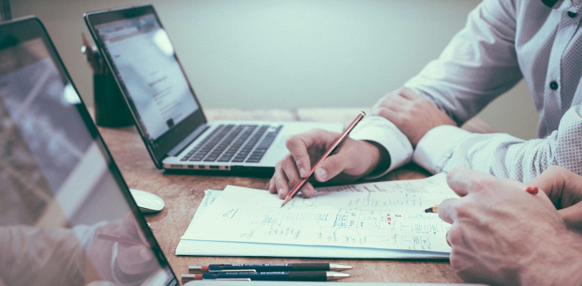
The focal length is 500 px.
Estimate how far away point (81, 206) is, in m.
0.385
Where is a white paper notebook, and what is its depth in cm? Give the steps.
Location: (322, 223)
Edges: (185, 232), (445, 223)
Size in pixels = √((445 − 185)² + (232 − 223)²) = 260 px
Actual size ≈ 27.2 cm
Distance = focal length × actual size / size in pixels = 500 × 27.2 / 260 = 52.3 cm
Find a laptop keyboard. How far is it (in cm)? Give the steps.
Location: (234, 144)
Edges: (180, 159), (278, 133)
Size in pixels = √((278 − 180)² + (159 − 133)²) = 101 px
Actual size ≈ 14.9 cm
Distance = focal length × actual size / size in pixels = 500 × 14.9 / 101 = 73.8 cm
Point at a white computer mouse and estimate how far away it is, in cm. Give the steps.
Location: (147, 201)
Edges: (129, 191), (161, 208)
Size in pixels = √((161 − 129)² + (208 − 191)²) = 36 px
Actual size ≈ 4.2 cm
Distance = focal length × actual size / size in pixels = 500 × 4.2 / 36 = 58.3 cm
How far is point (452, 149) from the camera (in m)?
0.667
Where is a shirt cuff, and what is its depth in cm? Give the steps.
Location: (385, 140)
Edges: (363, 119), (405, 163)
Size in pixels = √((405 − 363)² + (163 − 119)²) = 61 px
Actual size ≈ 8.5 cm
Distance = focal length × actual size / size in pixels = 500 × 8.5 / 61 = 69.7 cm
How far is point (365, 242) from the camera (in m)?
0.493
